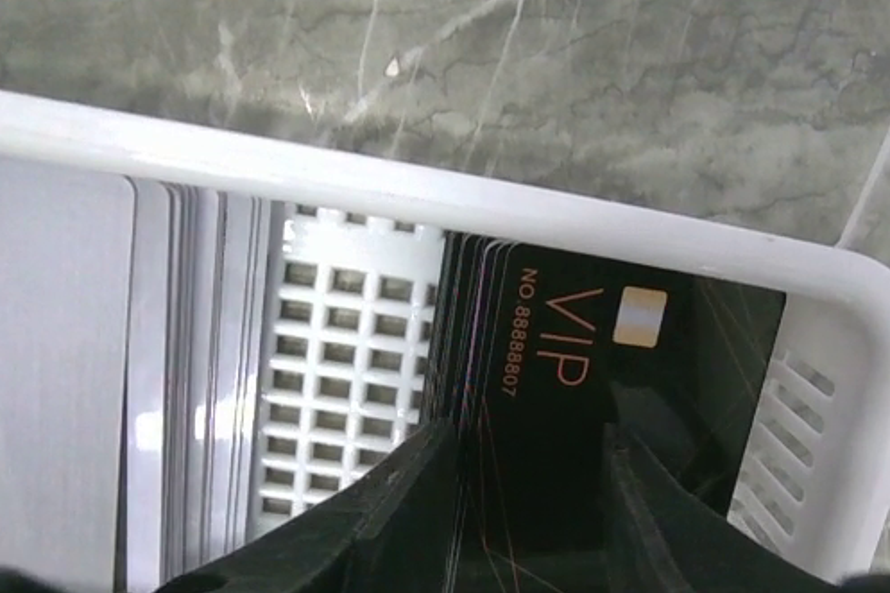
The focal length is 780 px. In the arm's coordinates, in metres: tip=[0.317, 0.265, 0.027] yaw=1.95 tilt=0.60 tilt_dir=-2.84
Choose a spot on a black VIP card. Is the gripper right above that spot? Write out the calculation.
Black VIP card: at (593, 344)
Spot straight below the gripper: (523, 433)
Offset right in the image ≈ 0.014 m
Offset up in the image ≈ 0.018 m
Image right, in the arm's axes = (cos(yaw), sin(yaw)) = (cos(1.95), sin(1.95)) = (-0.370, 0.929)
Image up, in the arm's axes = (-sin(yaw), cos(yaw)) = (-0.929, -0.370)
Move = offset right × image right + offset up × image up = 0.014 × (-0.370, 0.929) + 0.018 × (-0.929, -0.370) = (-0.022, 0.006) m
Target = tip + move = (0.317, 0.265) + (-0.022, 0.006) = (0.295, 0.271) m
Distance to move = √((-0.022)² + 0.006²) = 0.023 m
Lined up (within 0.02 m)? 0.023 ≥ 0.02, so no
